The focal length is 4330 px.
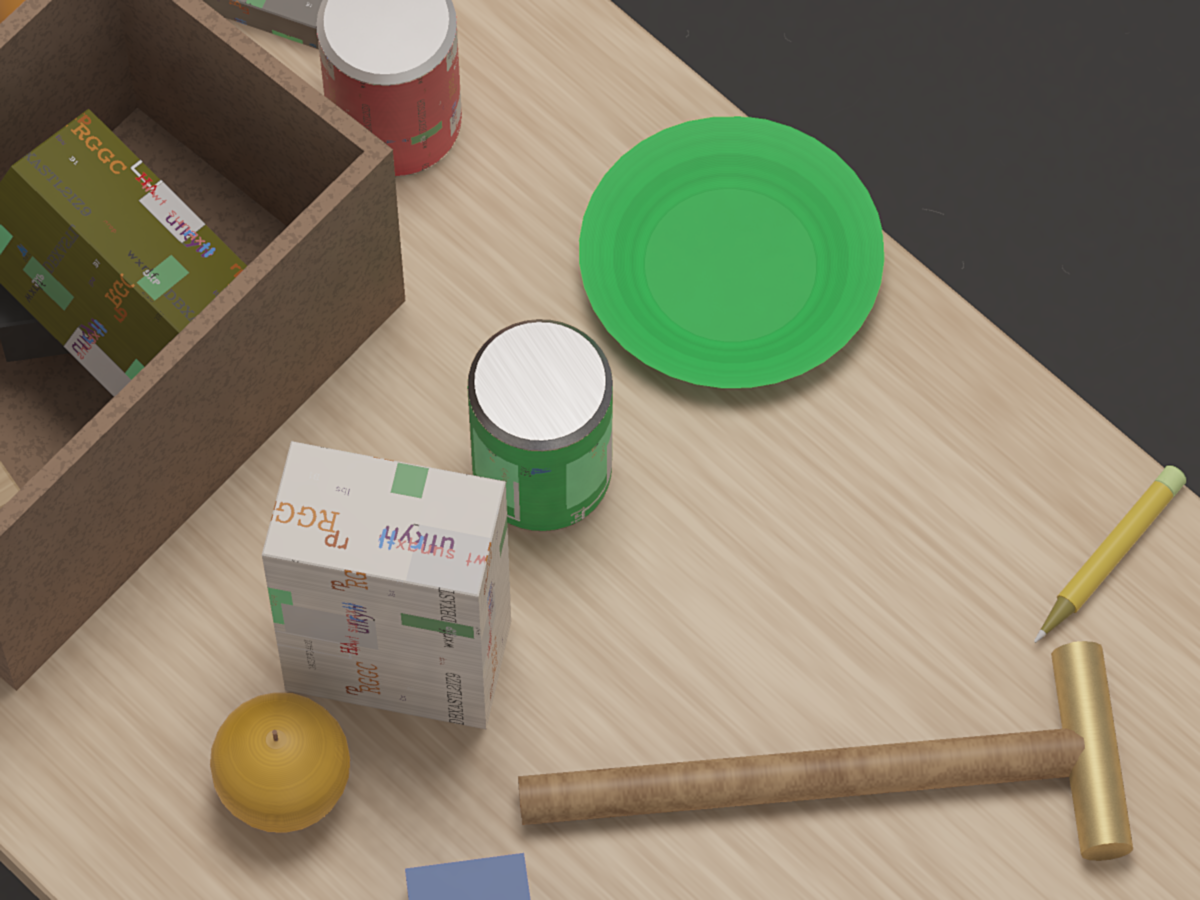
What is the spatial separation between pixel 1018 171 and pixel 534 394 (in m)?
1.20

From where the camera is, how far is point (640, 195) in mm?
2353

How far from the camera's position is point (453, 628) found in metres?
2.12

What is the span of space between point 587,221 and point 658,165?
0.178 ft

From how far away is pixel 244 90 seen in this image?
224.3 cm

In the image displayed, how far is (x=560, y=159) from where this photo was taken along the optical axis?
237.5cm

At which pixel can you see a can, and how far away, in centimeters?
(395, 73), 227.1 centimeters

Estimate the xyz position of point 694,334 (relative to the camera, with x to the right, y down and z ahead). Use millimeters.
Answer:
(51, -62, 2326)

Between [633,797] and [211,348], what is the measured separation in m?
0.31

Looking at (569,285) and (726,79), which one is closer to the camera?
(569,285)

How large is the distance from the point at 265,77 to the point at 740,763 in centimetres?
42.5

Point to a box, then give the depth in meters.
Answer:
[389,584], 2.083 meters

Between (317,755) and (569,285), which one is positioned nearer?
(317,755)

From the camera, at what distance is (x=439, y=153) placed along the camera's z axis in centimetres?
236.3

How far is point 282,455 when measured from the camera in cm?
230.0

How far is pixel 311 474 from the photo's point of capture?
210.0 centimetres

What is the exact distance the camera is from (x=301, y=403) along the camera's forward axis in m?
2.31

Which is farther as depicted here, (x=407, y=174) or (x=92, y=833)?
(x=407, y=174)

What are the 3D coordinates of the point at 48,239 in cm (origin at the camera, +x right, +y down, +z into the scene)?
(-28.0, -10.7, 220.1)
